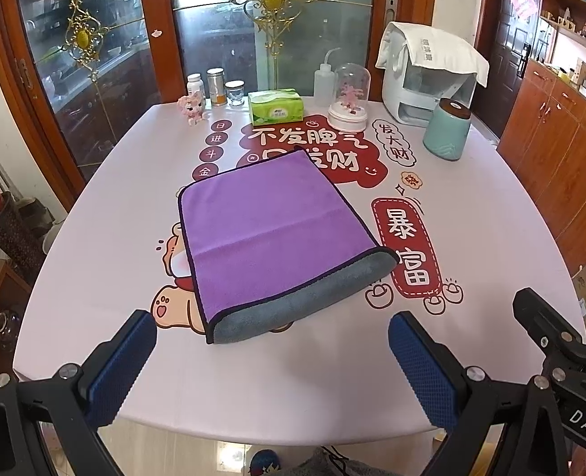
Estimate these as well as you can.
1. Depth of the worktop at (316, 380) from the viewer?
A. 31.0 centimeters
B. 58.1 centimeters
A. 31.0 centimeters
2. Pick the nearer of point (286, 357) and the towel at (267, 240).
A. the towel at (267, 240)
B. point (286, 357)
B. point (286, 357)
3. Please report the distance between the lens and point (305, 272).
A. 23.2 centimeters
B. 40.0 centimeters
B. 40.0 centimeters
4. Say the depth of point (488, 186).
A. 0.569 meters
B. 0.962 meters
A. 0.569 meters
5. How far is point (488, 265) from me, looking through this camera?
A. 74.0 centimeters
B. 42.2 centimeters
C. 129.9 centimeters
B. 42.2 centimeters
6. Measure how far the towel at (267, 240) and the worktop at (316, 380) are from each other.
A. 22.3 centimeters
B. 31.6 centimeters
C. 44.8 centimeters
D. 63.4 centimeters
A. 22.3 centimeters
